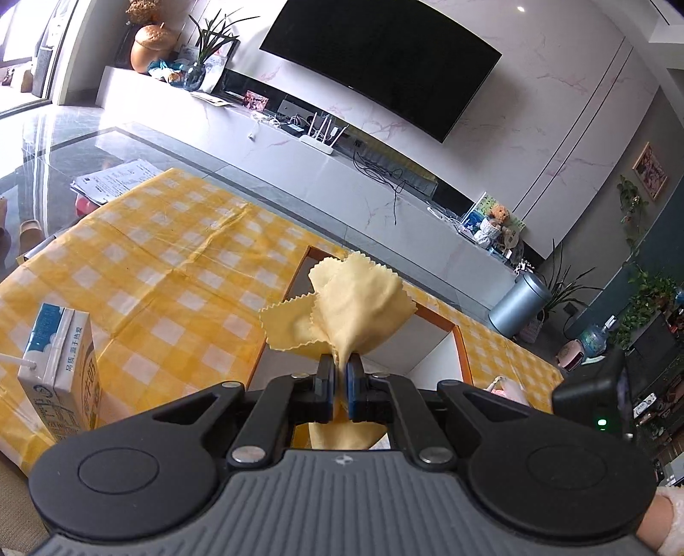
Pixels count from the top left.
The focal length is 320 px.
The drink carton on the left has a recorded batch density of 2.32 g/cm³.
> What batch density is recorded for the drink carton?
2.32 g/cm³
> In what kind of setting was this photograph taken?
It was taken indoors, in what appears to be a living room.
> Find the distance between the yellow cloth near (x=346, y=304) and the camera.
~151 mm
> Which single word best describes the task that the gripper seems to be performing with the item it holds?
Packing
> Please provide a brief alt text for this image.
Gripper holding yellow cloth above box
